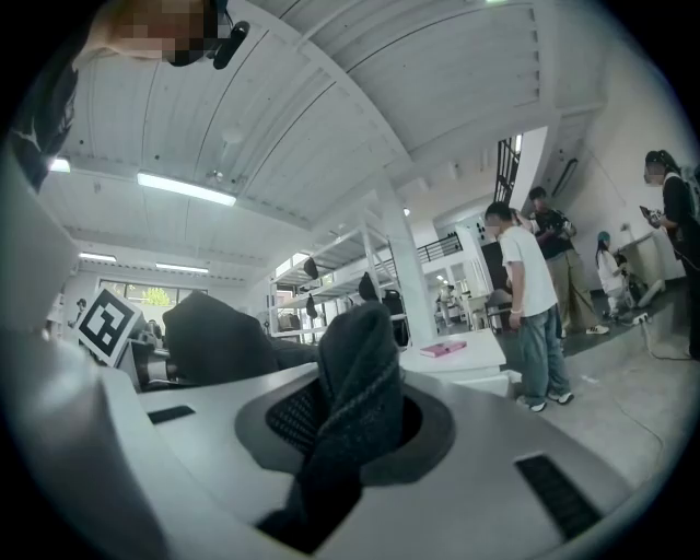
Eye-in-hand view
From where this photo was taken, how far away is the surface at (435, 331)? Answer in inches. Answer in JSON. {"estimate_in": 59.1}
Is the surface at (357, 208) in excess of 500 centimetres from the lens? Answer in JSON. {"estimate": false}
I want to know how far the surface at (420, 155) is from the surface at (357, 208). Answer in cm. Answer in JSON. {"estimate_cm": 110.5}
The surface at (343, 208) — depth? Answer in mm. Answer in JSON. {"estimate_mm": 2294}
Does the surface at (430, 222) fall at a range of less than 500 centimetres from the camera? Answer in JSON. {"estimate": false}
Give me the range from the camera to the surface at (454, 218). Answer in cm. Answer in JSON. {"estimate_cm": 649.0}
